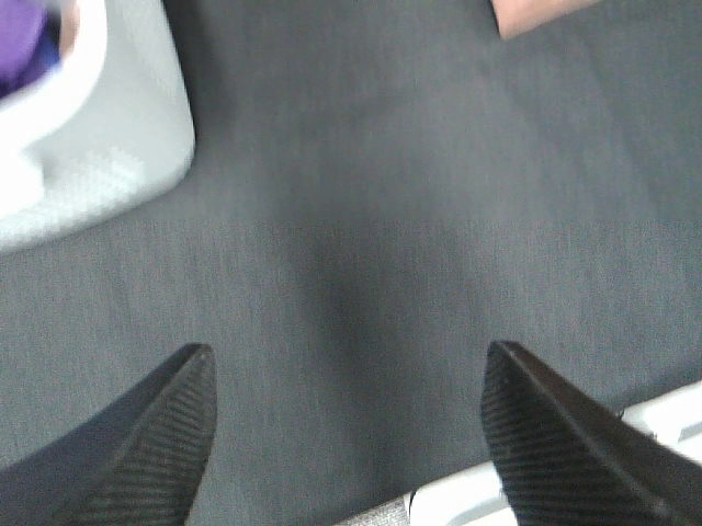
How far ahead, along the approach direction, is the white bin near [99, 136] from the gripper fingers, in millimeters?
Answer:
Still 172 mm.
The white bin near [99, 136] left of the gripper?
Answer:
Yes
